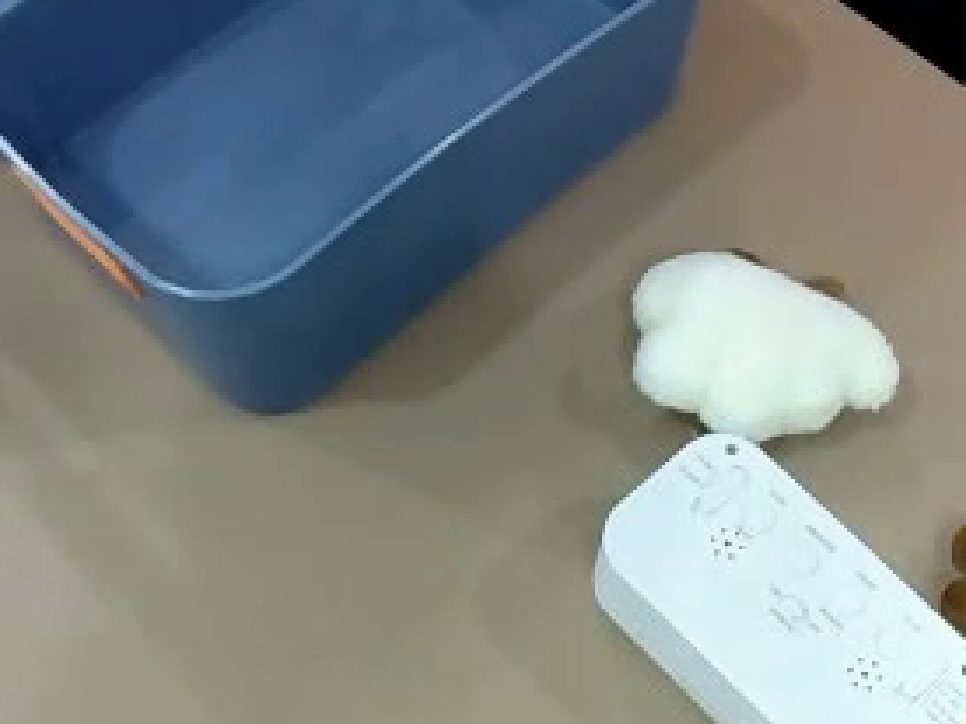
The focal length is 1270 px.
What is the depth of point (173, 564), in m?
0.463
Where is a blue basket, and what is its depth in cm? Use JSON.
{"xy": [306, 85], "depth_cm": 54.6}
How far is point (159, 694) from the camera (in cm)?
44.4
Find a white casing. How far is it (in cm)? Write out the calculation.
Location: (820, 662)
Edge pixels: (701, 709), (859, 545)
Size in pixels = sqrt((859 - 701)^2 + (709 - 545)^2) = 228 px
Physical size ≈ 7.8 cm
Distance from the camera = focal length * physical size / size in pixels = 1270 * 7.8 / 228 = 43.4 cm
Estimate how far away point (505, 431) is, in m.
0.489
